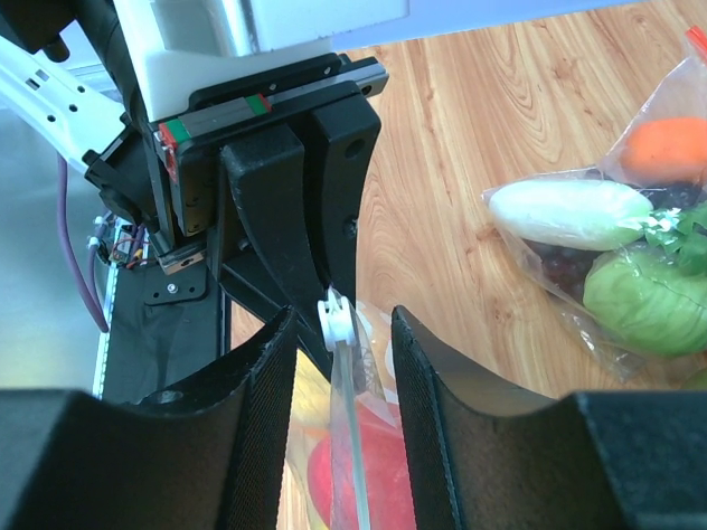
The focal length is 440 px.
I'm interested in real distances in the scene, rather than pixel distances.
The point at x=587, y=385 lies at a distance from the point at x=399, y=40 of about 49.8 cm.
Comparing how far the point at x=399, y=40 and the point at x=244, y=491 are from the camera, the nearer is the point at x=244, y=491.
In the depth comparison of the point at x=121, y=274 and the point at x=587, y=385, the closer one is the point at x=587, y=385.
From the viewpoint of this photo, the point at x=378, y=130 is 13.0 cm away.
The point at x=147, y=347 lies at roughly 44.3 cm from the camera.
From where the picture was taken, the point at x=21, y=304 is about 48.1 cm away.
